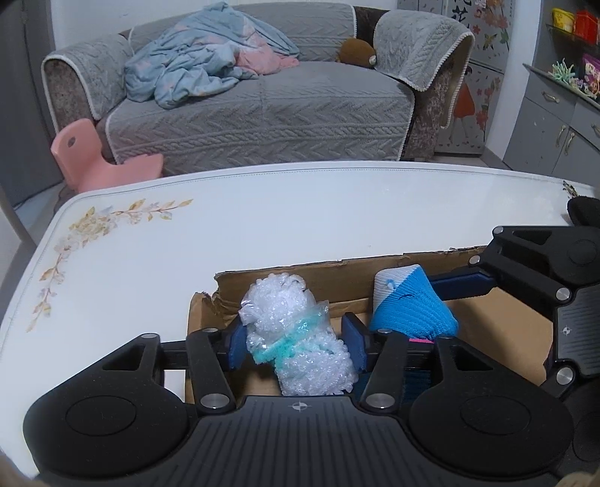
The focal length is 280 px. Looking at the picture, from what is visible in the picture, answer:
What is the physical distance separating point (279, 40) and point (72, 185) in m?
1.104

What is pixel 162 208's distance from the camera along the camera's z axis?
276 millimetres

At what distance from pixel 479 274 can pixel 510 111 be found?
63.52 inches

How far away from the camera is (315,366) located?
122 millimetres

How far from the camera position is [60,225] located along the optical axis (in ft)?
0.856

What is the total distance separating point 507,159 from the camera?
119.3cm

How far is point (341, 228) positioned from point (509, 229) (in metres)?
0.151

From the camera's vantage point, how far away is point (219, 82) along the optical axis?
828 millimetres

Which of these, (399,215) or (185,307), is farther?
(399,215)

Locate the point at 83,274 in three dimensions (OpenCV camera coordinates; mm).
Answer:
(-211, 20, 213)

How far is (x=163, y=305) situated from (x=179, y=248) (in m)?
0.060

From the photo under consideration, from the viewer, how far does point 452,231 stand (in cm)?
25.6

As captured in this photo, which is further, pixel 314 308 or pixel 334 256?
pixel 334 256

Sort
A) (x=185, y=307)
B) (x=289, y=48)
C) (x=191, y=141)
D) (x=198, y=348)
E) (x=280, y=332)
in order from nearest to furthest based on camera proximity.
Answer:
1. (x=198, y=348)
2. (x=280, y=332)
3. (x=185, y=307)
4. (x=191, y=141)
5. (x=289, y=48)

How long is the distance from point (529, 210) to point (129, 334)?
0.482 meters

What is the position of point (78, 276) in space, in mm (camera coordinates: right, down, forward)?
(-216, 22, 211)

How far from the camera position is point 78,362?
0.155 metres

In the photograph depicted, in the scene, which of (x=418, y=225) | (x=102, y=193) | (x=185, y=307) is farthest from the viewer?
(x=102, y=193)

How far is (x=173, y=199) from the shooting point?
11.26 inches

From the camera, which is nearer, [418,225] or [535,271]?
[535,271]

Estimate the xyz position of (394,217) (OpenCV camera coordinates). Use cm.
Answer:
(9.5, -3.6, 26.8)

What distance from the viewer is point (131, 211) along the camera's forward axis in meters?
0.273

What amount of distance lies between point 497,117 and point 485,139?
166 mm
